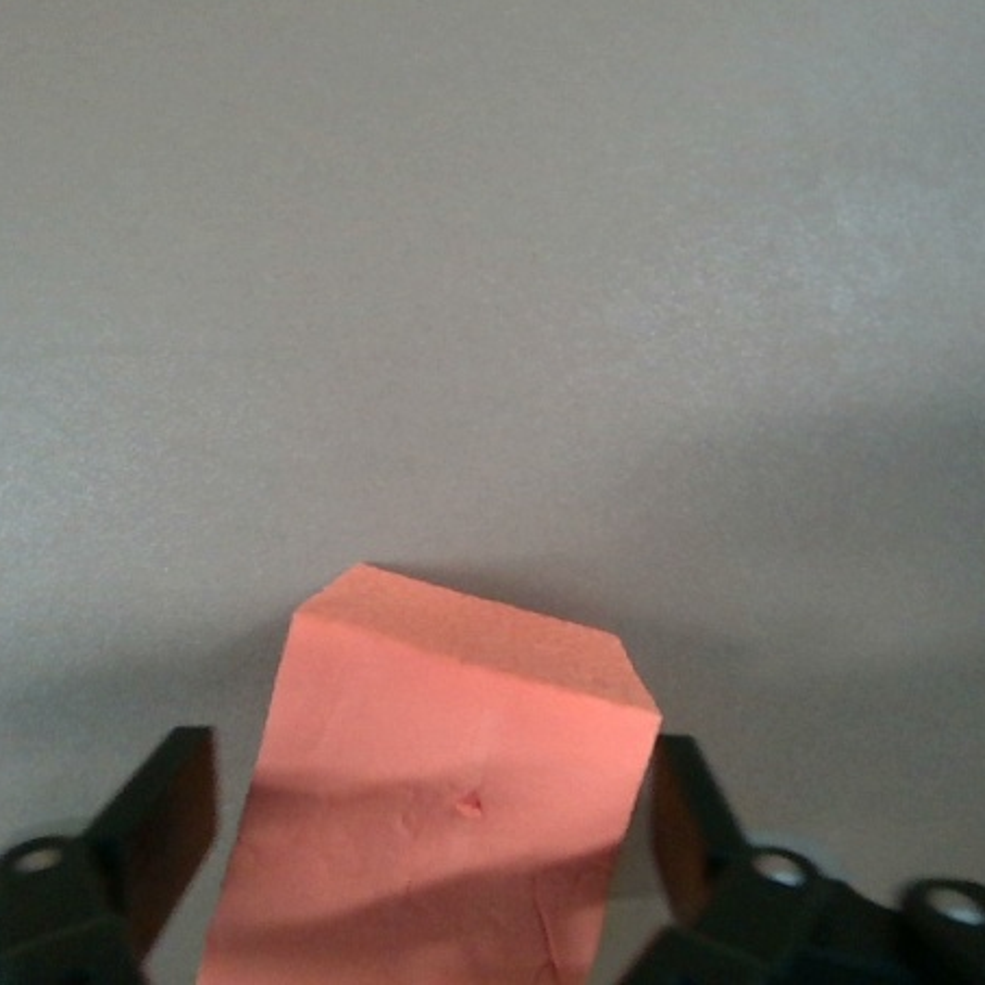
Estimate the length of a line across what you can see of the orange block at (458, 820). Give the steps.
True size ≈ 5.4 cm
Endpoints: (258, 768), (611, 861)
Size in the image = sqrt((611 - 258)^2 + (861 - 768)^2) = 365 px
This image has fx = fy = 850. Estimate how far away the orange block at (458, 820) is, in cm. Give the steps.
Distance = focal length * true size / size in the image = 850 * 5.4 / 365 = 12.6 cm
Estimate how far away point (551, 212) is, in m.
0.182
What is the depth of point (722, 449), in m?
0.181
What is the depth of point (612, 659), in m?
0.155
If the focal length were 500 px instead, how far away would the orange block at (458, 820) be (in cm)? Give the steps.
Distance = focal length * true size / size in the image = 500 * 5.4 / 365 = 7.4 cm
